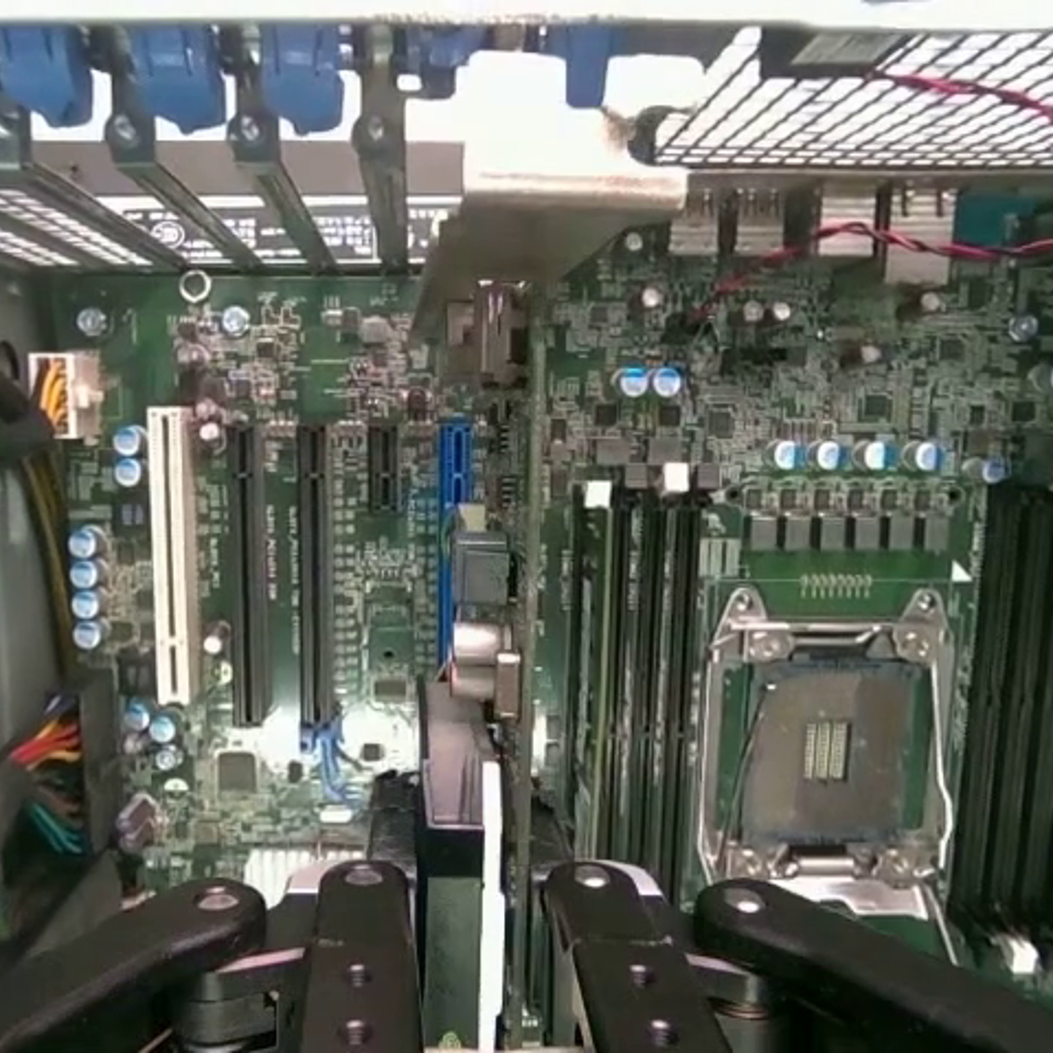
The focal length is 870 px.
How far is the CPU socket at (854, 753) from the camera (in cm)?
27.1
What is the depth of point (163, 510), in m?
0.242
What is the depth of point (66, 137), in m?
0.139
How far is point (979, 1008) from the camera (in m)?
0.079
